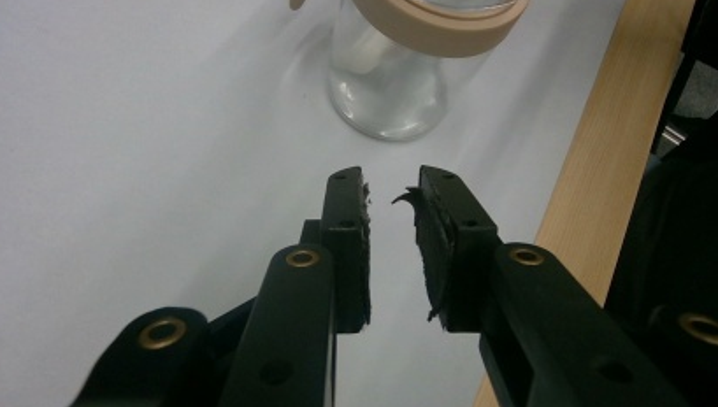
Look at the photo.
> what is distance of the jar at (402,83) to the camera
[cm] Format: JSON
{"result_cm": 19.2}
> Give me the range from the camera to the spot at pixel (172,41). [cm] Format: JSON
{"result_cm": 22.4}
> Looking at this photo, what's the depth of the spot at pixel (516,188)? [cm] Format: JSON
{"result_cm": 23.5}
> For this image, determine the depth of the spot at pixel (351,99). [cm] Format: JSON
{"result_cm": 22.5}
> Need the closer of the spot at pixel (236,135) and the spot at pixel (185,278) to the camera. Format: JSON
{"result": "spot at pixel (185,278)"}
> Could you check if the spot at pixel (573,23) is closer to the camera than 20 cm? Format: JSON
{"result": false}
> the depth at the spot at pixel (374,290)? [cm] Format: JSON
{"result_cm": 19.7}
